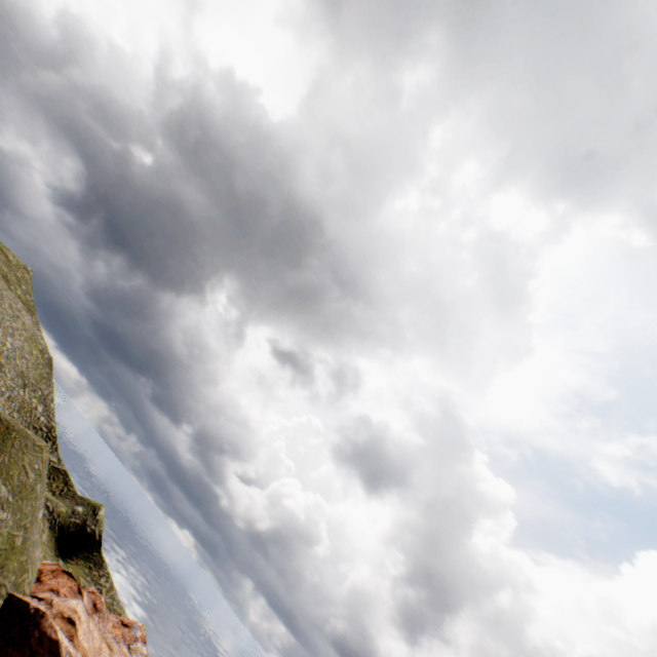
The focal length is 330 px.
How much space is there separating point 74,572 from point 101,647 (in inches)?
491

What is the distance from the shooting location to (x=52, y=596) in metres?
22.1

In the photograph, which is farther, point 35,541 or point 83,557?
point 83,557

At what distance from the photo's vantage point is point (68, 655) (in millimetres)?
19391

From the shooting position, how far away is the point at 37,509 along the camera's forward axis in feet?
77.9

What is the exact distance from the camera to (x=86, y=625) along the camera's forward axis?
23.5 m

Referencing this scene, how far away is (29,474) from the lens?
23.2m

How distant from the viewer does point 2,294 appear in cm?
4625

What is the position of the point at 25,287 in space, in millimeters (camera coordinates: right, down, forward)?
(-60543, -8093, 65562)

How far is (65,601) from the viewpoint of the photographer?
902 inches

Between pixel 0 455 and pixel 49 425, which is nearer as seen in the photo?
pixel 0 455

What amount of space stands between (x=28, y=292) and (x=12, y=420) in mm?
56595

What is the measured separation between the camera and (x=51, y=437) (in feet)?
151

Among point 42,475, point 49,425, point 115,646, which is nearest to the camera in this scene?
point 42,475

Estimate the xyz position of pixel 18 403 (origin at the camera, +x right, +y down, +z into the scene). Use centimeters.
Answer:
(-4040, 985, 4288)

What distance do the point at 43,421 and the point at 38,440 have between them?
2864 centimetres

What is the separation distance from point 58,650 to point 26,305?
62.8 metres

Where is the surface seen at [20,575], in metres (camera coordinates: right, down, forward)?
(-19.71, 15.77, 20.98)

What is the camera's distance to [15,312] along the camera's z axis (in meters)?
49.1

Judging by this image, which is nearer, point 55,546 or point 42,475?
point 42,475

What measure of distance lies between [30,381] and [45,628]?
38927 mm

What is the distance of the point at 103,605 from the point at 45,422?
31.0m

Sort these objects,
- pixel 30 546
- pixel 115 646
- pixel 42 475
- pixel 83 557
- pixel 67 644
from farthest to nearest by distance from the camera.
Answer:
pixel 83 557
pixel 115 646
pixel 42 475
pixel 30 546
pixel 67 644
